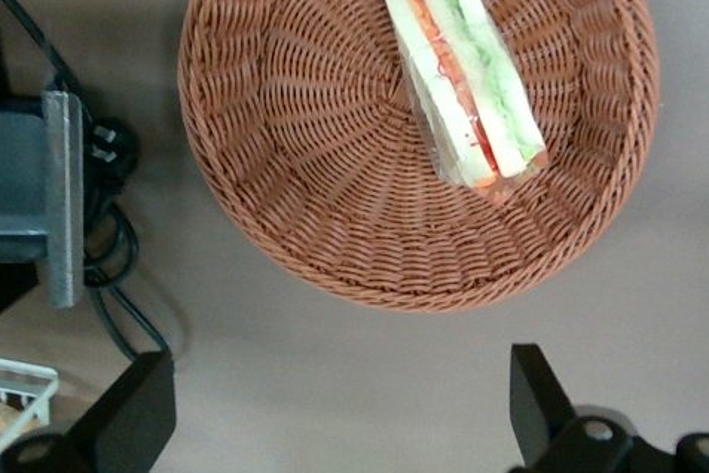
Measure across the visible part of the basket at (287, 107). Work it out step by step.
Actual size ≈ 28.6 cm
Edges: (179, 75), (657, 75)
Size in pixels = 657 - 179 = 478 px
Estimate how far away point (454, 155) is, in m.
0.298
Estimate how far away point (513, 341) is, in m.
0.468
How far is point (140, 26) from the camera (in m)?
0.400
